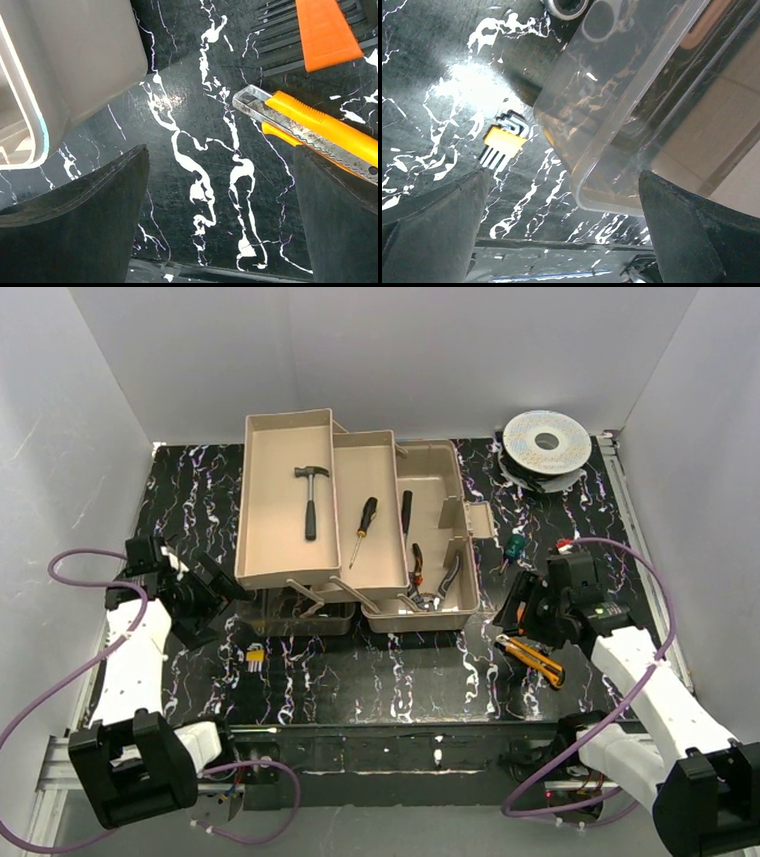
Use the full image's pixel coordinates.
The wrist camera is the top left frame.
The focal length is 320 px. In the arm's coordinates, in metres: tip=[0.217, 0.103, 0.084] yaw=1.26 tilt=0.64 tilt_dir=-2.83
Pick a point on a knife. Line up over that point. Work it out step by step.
Knife: at (353, 143)
Spot straight below the gripper: (248, 105)
Gap right in the image ≈ 0.063 m
Gap up in the image ≈ -0.014 m
Image right, in the arm's axes = (cos(yaw), sin(yaw)) = (cos(1.26), sin(1.26)) = (0.306, 0.952)
Image up, in the arm's axes = (-sin(yaw), cos(yaw)) = (-0.952, 0.306)
Move = gap right · image right + gap up · image up = 0.063 · (0.306, 0.952) + (-0.014) · (-0.952, 0.306) = (0.033, 0.056) m
New position = tip + move = (0.217, 0.103) + (0.033, 0.056) = (0.250, 0.159) m
Length of the move = √(0.033² + 0.056²) = 0.065 m
Lined up already (within 0.02 m)? 0.065 ≥ 0.02, so no
